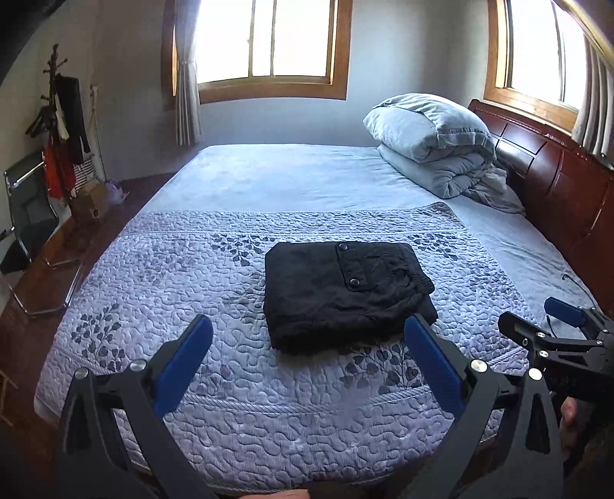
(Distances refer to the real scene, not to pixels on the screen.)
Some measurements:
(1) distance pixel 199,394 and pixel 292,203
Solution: ~0.707 meters.
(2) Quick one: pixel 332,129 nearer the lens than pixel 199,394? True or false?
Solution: False.
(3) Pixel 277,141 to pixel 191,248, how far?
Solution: ~1.605 meters.
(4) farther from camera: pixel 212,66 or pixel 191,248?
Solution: Pixel 212,66.
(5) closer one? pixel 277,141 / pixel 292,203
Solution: Pixel 292,203.
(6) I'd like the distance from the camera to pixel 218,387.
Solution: ~0.317 meters.
